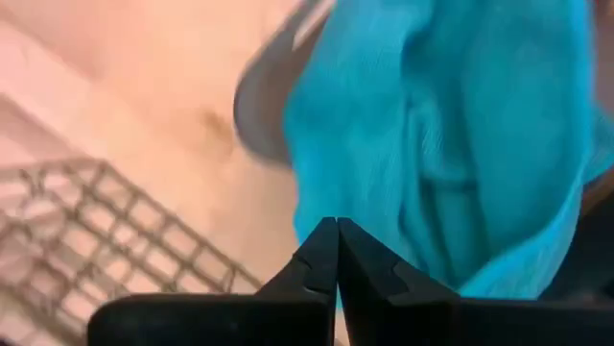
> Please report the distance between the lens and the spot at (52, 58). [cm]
20
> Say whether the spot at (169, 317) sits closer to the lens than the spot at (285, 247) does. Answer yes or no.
Yes
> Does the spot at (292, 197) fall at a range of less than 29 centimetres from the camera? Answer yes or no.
Yes
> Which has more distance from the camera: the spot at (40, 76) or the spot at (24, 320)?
spot at (24, 320)
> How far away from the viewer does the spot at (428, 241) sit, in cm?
18
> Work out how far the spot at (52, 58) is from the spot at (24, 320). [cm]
21
